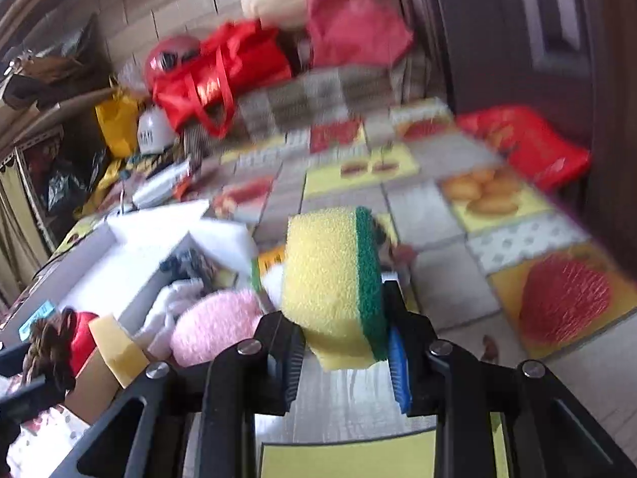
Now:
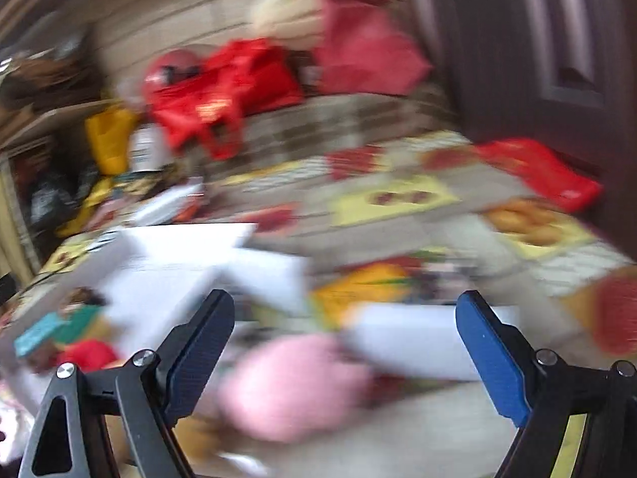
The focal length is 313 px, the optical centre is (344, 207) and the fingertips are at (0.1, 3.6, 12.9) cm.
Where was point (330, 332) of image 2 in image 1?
[257, 290]
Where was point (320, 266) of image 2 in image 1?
[276, 234]
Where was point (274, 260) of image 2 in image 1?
[226, 227]
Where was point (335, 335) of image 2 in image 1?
[259, 293]
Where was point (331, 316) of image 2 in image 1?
[262, 277]
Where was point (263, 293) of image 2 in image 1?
[220, 258]
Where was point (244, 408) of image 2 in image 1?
[173, 345]
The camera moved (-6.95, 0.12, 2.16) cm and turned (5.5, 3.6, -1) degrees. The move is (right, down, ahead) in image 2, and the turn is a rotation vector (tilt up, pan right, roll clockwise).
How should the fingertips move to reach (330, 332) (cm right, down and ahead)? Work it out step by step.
Same point in image 1: (257, 290)
Lens distortion: small
Corrected for the turn = (257, 290) rotated by (-5.5, -3.6, 1) degrees = (231, 323)
Disparity in x = 231 - 330 = -99 px
Pixels from centre = 231 - 344 = -113 px
Depth = (focal length * move right - pixels from centre * move ahead) / disparity = (313 * (-6.95) - (-113) * 2.16) / (-99) = (-2175.35 - (-244.08)) / (-99) = -1931.27 / (-99) = 19.5 cm
Right of the camera ~ -0.9 cm
Down from the camera ~ 8.3 cm
Offset = (right, down, depth) - fingertips = (-0.9, 8.3, 19.5) - (0.1, 3.6, 12.9) = (-1.0, 4.7, 6.6) cm
Would the fingertips close on that exact spot? no
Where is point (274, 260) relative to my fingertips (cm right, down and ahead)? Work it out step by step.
Same point in image 1: (226, 227)
Lens distortion: too large to triangulate
Depth by eye ~ 23.9 cm
Right of the camera ~ -5.5 cm
Down from the camera ~ 4.1 cm
Offset = (right, down, depth) - fingertips = (-5.5, 4.1, 23.9) - (0.1, 3.6, 12.9) = (-5.6, 0.5, 11.0) cm
Would the fingertips close on that exact spot? no
